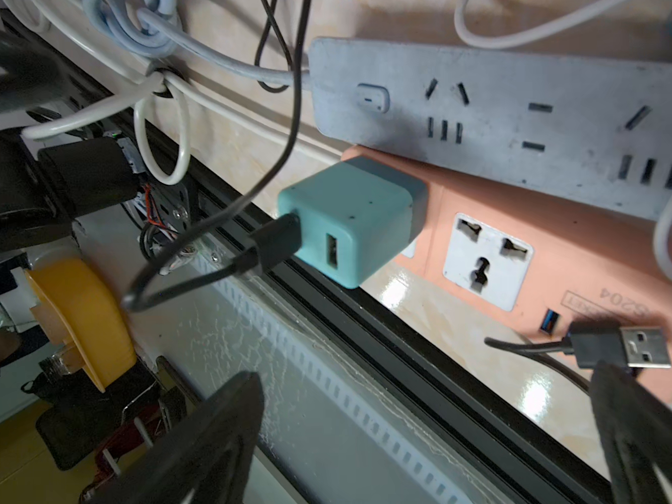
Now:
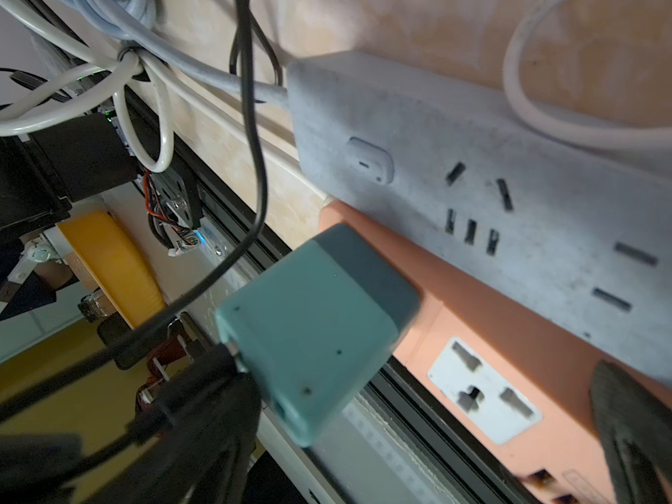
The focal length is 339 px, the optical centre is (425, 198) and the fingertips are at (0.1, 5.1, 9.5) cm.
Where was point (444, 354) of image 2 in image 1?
[453, 239]
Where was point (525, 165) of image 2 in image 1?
[473, 68]
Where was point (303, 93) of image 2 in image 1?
[322, 60]
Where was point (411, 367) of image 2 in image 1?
[427, 278]
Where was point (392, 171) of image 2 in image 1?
[388, 100]
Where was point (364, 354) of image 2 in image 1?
[390, 210]
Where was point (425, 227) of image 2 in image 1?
[414, 138]
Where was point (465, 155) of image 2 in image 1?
[437, 73]
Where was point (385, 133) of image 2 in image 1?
[383, 73]
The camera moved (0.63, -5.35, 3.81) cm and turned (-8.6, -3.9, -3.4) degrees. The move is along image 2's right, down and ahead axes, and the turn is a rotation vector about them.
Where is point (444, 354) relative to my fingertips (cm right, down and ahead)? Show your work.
Match in image 1: (453, 239)
Lens distortion: small
Corrected for the turn = (453, 239) rotated by (8.6, 3.9, 3.4) degrees = (475, 190)
Shift in y = 190 - 354 = -164 px
Pixels from centre = 190 - 198 = -8 px
Depth = (focal length · move down - pixels from centre · move ahead) / shift = (339 · (-5.35) - (-8) · 3.81) / (-164) = (-1813.65 - (-30.48)) / (-164) = -1783.17 / (-164) = 10.9 cm
Right of the camera ≈ 0.6 cm
Down from the camera ≈ 4.7 cm
Offset = (right, down, depth) - fingertips = (0.6, 4.7, 10.9) - (0.1, 5.1, 9.5) = (0.5, -0.4, 1.4) cm
Would the fingertips close on that exact spot? maybe
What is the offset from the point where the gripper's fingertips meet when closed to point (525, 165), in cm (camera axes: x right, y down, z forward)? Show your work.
Match in image 1: (473, 68)
Lens distortion: small, but non-square pixels can throw off triangulation
Depth by eye ≈ 7.5 cm
Right of the camera = (x - centre x) · depth / focal length = (525 - 425) · 7.5 / 339 = 2.2 cm
Down from the camera = (y - centre y) · depth / focal length = (165 - 198) · 7.5 / 339 = -0.7 cm
Offset = (right, down, depth) - fingertips = (2.2, -0.7, 7.5) - (0.1, 5.1, 9.5) = (2.1, -5.8, -2.0) cm
Would the fingertips close on that exact spot? no
